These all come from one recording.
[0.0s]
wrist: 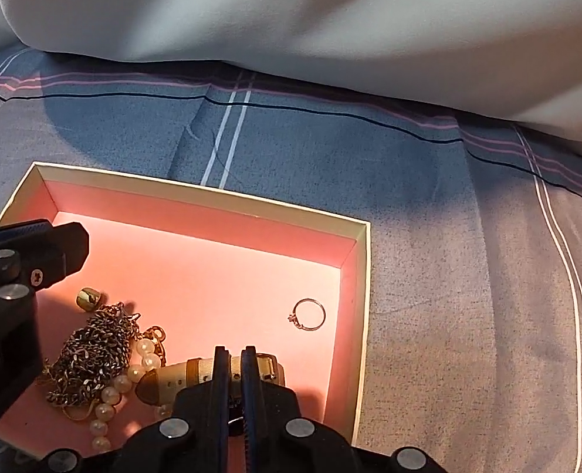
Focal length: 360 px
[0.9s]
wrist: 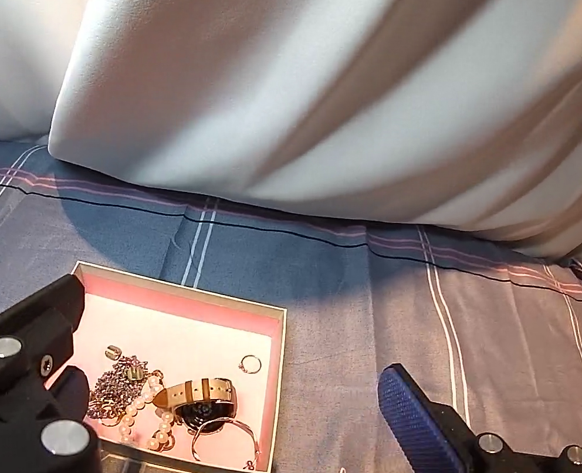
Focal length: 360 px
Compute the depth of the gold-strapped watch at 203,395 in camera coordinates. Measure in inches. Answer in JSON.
{"result_in": 9}
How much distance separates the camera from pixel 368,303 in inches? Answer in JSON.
{"result_in": 16}
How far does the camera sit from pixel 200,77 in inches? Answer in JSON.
{"result_in": 10}
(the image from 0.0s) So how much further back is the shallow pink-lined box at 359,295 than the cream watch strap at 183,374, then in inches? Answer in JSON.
{"result_in": 2}
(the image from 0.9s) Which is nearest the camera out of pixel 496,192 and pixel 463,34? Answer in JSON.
{"result": "pixel 463,34"}
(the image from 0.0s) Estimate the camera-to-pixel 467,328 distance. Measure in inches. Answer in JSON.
{"result_in": 8}
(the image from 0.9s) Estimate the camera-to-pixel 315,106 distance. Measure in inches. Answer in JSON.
{"result_in": 11}
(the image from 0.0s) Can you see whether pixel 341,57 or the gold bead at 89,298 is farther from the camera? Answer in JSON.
{"result": "pixel 341,57"}
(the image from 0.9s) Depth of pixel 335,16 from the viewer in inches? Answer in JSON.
{"result_in": 8}
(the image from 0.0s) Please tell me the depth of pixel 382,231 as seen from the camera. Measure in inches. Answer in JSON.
{"result_in": 10}
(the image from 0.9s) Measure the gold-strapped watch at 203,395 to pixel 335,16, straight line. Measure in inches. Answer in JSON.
{"result_in": 11}
